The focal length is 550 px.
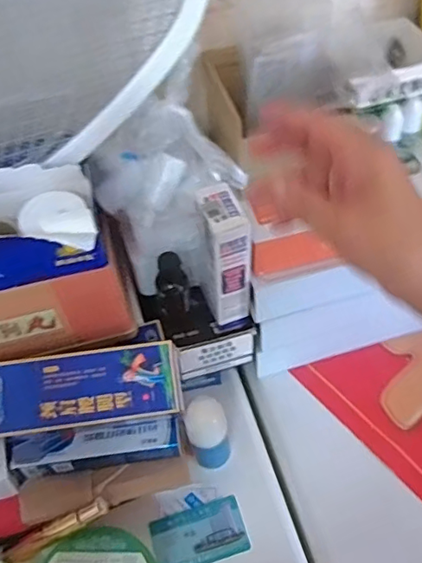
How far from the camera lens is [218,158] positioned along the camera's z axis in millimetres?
457

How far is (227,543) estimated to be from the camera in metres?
0.47

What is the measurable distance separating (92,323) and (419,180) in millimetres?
319

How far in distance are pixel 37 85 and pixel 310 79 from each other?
0.702 ft

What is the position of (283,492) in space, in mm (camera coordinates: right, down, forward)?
(72, 209, 513)

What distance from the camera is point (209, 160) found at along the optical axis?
1.502 feet

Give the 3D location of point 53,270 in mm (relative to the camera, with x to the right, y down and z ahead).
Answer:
(-119, -5, 429)

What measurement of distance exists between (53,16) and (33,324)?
226 mm

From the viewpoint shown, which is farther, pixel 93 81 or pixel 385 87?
pixel 385 87

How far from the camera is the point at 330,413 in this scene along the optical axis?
21.61 inches

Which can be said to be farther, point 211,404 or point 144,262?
point 144,262

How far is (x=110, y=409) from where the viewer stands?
0.43 m

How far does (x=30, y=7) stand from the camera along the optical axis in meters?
0.39

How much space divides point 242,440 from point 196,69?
0.35 meters

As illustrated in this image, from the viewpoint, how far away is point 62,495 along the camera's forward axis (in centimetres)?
46.1

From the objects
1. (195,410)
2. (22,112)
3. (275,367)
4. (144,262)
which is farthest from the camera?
(275,367)

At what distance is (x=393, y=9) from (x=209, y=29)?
16.2 cm

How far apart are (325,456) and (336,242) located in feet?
0.97

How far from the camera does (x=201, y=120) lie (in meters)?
0.53

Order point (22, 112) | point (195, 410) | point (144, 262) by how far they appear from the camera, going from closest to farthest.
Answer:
point (22, 112)
point (195, 410)
point (144, 262)

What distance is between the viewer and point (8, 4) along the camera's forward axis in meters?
0.39

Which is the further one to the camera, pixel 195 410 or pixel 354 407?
pixel 354 407

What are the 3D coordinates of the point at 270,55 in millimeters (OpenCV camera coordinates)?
(50, -178, 467)
